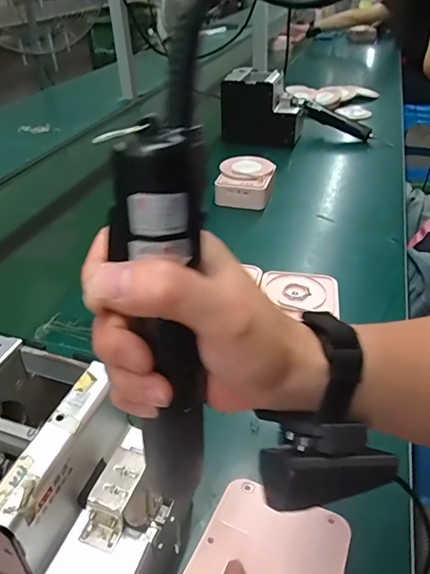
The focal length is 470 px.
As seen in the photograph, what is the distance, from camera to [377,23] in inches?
88.42

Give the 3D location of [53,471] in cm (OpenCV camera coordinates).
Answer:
(-9.6, 10.9, 27.7)

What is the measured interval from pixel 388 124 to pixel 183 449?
3.824ft

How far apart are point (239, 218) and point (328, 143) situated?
0.50 meters

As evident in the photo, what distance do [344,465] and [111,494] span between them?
15.6 cm

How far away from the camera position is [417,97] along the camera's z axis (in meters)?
2.15

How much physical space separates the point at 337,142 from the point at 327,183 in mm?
320

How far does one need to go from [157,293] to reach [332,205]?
0.74m

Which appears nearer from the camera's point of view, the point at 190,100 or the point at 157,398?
the point at 190,100

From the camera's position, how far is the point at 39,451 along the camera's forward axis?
11.11 inches

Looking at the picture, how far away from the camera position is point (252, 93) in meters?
1.06

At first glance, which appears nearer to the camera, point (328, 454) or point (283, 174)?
point (328, 454)

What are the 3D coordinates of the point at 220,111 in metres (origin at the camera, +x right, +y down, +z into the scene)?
(0.013, -0.424, 1.125)

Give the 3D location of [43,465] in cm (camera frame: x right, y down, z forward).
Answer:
(-10.1, 10.5, 27.6)

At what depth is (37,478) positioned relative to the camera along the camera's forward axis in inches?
10.60

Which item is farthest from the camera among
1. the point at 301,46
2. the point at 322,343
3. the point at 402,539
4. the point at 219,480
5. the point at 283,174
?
the point at 301,46

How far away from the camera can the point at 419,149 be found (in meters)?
2.65

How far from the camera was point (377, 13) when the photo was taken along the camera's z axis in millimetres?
2223

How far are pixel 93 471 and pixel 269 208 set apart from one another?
1.990ft

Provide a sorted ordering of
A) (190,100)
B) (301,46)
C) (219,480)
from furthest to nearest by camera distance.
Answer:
(301,46)
(219,480)
(190,100)

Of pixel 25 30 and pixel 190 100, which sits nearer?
pixel 190 100

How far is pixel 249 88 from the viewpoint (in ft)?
3.46

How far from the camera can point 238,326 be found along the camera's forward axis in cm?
19.4
